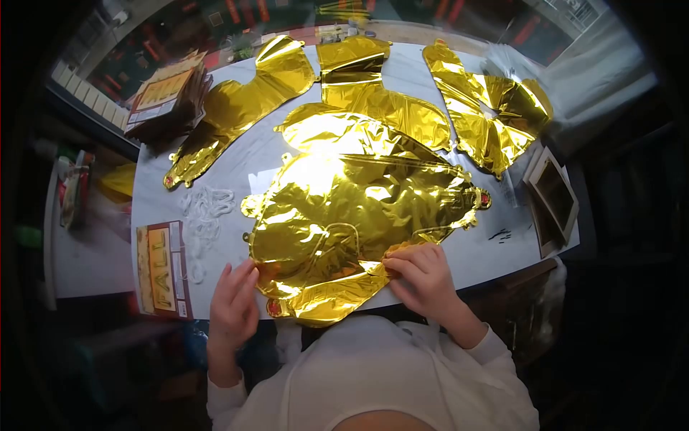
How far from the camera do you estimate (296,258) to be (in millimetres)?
350

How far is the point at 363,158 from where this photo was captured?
0.364 metres

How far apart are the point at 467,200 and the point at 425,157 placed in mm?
113

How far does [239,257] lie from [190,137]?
302mm

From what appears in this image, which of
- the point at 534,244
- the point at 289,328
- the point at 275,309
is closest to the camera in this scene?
the point at 275,309

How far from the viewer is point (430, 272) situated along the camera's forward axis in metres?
0.297

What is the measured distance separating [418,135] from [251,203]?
33.0 centimetres

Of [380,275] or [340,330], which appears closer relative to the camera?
[380,275]

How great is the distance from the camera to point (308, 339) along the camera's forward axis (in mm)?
464

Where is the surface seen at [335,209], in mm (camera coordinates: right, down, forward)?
(-28, -32, 361)

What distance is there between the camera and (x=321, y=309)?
12.67 inches

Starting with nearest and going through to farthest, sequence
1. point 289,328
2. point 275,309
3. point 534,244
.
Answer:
point 275,309 → point 534,244 → point 289,328

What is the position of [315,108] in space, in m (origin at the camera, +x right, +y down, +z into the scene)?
(-0.069, -0.230, 0.375)

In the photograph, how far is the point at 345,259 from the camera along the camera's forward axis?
354 mm

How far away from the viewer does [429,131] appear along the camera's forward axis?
379 mm

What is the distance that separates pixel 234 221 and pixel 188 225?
105 mm

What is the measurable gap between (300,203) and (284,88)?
256mm

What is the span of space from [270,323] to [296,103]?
0.662m

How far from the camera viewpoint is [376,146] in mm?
364

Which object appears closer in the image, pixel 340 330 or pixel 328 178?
pixel 328 178

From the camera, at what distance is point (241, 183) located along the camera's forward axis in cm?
35.9

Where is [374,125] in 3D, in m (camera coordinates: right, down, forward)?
(0.041, -0.184, 0.364)
